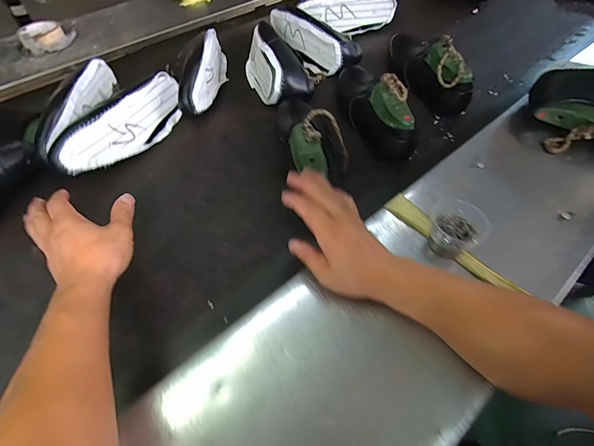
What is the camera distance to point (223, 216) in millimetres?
504

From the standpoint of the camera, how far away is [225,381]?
331 millimetres

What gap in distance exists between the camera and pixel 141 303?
0.415 metres

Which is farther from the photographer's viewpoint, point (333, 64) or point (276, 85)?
point (333, 64)

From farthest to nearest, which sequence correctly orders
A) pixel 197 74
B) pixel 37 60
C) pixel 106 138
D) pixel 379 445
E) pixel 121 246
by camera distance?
pixel 37 60 → pixel 197 74 → pixel 106 138 → pixel 121 246 → pixel 379 445

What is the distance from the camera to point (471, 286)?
0.336m

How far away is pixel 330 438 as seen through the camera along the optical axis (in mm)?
311

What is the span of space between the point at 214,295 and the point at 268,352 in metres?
0.119

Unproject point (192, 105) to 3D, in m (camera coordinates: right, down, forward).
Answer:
(-0.188, -0.211, 0.596)

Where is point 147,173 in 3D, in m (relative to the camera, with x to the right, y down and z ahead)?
(-0.243, -0.080, 0.537)

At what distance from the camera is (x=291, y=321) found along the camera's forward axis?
0.366m

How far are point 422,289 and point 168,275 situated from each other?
31.9 centimetres

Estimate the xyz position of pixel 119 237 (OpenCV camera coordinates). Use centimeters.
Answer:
(-18.9, 1.5, 35.2)

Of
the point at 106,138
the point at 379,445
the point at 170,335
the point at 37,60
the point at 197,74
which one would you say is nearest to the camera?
the point at 379,445

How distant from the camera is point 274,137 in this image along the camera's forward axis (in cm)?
58.2

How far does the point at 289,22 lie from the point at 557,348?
0.766 m

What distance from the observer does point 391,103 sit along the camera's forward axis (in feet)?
1.750

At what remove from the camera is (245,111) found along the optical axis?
25.72 inches

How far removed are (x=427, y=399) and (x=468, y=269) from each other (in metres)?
0.164

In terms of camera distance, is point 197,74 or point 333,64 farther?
point 333,64

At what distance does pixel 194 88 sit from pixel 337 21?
0.438 metres

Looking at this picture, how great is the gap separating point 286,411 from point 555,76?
25.49 inches

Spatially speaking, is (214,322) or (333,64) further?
(333,64)
